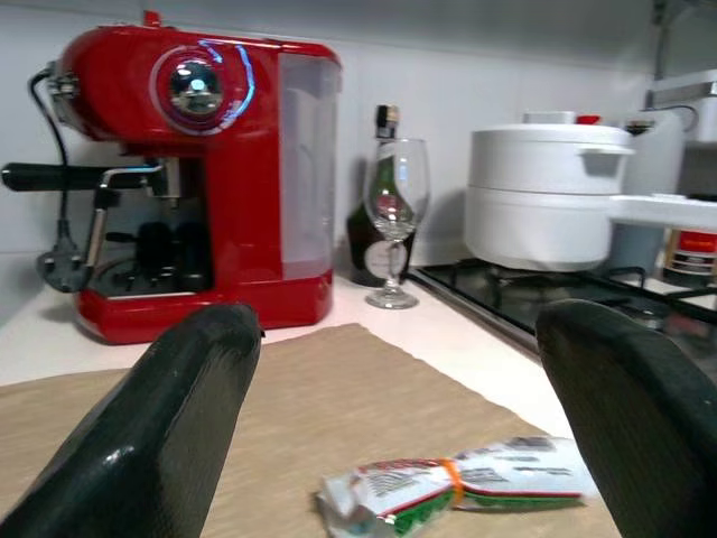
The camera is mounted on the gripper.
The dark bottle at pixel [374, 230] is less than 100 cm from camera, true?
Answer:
yes
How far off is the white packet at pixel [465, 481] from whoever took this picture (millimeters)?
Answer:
224 mm
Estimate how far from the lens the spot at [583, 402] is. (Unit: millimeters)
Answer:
83 mm
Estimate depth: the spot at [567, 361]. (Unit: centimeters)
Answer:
8.8 cm
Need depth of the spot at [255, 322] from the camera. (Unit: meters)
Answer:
0.096 m
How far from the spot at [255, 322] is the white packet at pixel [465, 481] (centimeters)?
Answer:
17.4 cm
